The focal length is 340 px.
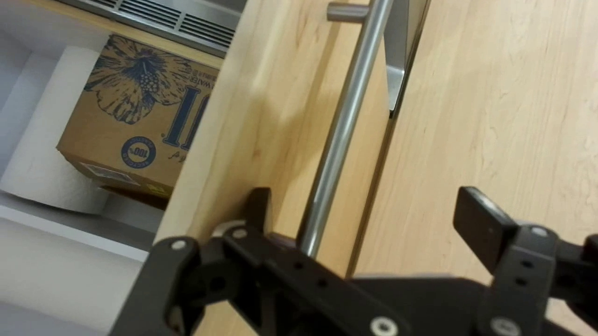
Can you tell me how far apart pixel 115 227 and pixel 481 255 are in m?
0.645

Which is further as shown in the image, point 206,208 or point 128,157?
point 128,157

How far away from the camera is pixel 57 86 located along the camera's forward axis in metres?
0.603

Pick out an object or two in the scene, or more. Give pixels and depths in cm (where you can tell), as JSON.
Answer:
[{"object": "bar handle", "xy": [343, 116]}, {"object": "cabinet", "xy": [28, 84], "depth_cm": 73.9}, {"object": "pale wood panel", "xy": [499, 116], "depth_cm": 51.3}]

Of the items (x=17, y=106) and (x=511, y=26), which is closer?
(x=511, y=26)

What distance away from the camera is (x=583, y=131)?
520mm

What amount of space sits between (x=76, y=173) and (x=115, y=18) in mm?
268

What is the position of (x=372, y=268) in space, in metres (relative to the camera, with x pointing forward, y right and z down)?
(0.462, 0.096, 0.135)

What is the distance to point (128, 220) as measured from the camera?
71.1cm

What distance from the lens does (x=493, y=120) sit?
51.1cm

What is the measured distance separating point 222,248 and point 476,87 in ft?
1.704

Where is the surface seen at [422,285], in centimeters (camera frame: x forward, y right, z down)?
(9.4, 3.3, 3.2)

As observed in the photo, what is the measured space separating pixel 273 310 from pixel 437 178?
1.444ft

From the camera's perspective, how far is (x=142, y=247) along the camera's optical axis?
1.725 ft

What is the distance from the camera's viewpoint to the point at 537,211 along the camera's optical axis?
491 mm

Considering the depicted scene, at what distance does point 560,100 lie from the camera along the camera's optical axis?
0.526 metres

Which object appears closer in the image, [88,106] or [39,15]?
[88,106]

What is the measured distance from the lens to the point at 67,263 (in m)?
0.514
